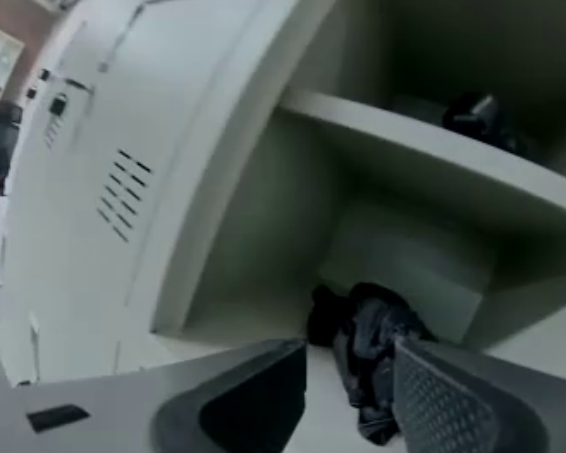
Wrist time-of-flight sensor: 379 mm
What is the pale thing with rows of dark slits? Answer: A locker or cabinet door
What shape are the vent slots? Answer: Thin, straight slits
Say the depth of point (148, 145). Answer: Looks like 197 mm.
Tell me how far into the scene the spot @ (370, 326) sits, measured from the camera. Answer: 178 mm or so.
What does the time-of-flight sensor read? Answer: The time-of-flight sensor reads 379 mm.
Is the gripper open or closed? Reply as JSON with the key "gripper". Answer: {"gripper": "open"}
